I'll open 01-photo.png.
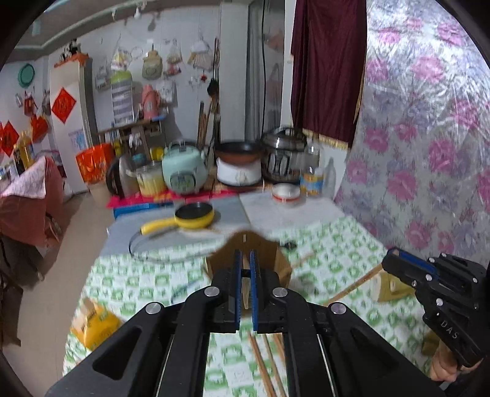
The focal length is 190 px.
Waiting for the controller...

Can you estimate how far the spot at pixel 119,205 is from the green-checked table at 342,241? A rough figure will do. ~101 centimetres
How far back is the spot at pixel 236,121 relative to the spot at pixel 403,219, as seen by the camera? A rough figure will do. ~162 centimetres
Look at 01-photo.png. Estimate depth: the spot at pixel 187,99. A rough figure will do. ~192 centimetres
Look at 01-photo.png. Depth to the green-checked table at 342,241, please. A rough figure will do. ~56 centimetres
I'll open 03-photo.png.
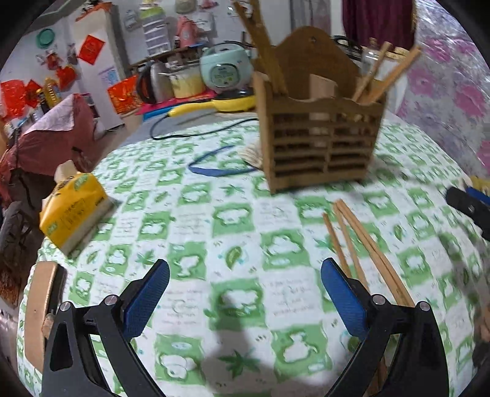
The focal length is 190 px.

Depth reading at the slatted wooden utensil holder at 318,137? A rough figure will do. ~18 centimetres
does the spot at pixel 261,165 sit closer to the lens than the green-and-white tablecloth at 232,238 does no
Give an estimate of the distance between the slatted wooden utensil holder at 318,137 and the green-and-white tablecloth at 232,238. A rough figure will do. ~14 centimetres
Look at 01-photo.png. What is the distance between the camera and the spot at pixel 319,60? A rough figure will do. ~69 centimetres
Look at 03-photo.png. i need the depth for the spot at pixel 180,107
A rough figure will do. ~47 centimetres
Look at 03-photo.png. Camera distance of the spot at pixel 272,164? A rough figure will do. ~20 centimetres
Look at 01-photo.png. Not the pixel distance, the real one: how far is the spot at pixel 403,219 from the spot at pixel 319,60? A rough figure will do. ~84 centimetres
